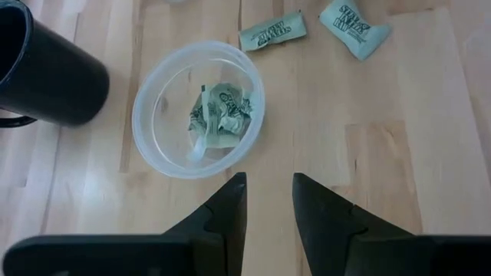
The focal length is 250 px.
Q1. Approach-axis distance from fingertips to the black cup at (42, 73), please.
A1. 12.4 centimeters

Q2. How far should the hand move laterally to line up with the black cup at (42, 73)?
A2. Left 19.0 centimeters

